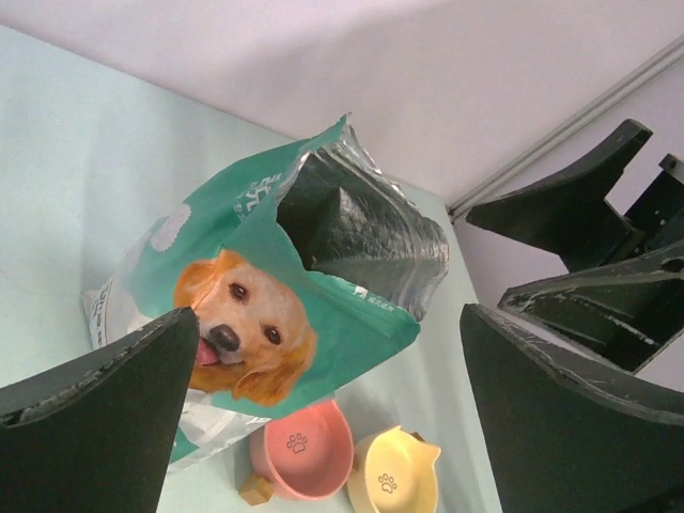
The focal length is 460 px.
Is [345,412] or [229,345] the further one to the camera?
[345,412]

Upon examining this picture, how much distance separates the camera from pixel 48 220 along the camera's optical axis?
530 mm

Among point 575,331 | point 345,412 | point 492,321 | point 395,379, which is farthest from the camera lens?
point 395,379

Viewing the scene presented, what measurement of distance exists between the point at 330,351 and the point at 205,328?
0.091 meters

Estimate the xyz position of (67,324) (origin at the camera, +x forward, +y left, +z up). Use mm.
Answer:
(488, 297, -73)

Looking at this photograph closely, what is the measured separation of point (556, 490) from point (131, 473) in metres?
0.088

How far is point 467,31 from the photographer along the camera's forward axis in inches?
30.17

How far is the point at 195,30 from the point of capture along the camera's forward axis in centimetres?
68.9

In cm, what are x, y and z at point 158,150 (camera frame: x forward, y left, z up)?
(68.4, 27.6, 16.0)

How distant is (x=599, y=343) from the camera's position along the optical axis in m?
0.249

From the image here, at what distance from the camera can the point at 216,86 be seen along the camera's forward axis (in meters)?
0.783

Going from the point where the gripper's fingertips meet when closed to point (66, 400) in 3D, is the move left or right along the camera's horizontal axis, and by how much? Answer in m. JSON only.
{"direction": "left", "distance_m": 0.042}

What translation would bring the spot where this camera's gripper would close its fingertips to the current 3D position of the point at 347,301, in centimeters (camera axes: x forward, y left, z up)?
(11.1, -0.8, -0.6)

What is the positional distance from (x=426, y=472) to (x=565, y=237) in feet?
1.442

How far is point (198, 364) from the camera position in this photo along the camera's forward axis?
12.88 inches

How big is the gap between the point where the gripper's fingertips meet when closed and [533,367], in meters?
0.070

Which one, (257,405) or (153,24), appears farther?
(153,24)

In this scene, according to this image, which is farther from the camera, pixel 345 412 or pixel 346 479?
pixel 345 412

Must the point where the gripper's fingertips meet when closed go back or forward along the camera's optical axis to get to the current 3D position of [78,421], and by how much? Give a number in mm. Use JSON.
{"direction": "back", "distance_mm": 70}

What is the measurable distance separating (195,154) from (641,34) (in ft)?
2.667

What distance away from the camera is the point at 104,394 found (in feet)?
0.291

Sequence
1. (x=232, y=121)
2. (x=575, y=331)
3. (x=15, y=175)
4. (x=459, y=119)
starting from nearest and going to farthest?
(x=575, y=331), (x=15, y=175), (x=232, y=121), (x=459, y=119)

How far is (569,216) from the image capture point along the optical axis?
31.7cm

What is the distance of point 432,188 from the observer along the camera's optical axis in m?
1.143

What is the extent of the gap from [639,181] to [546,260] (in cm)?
23.2

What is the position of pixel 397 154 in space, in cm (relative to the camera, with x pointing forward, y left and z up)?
(101.1, -12.0, 22.4)

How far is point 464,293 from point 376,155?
357 mm
